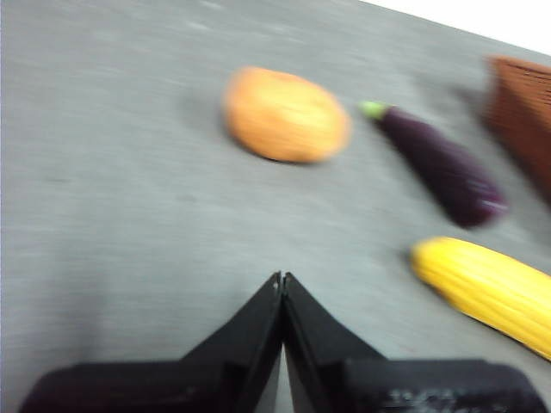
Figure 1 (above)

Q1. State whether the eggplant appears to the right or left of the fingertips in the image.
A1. right

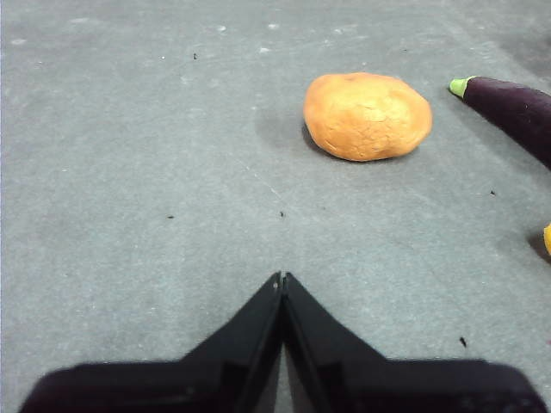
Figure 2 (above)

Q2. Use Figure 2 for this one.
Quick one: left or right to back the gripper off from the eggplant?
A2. left

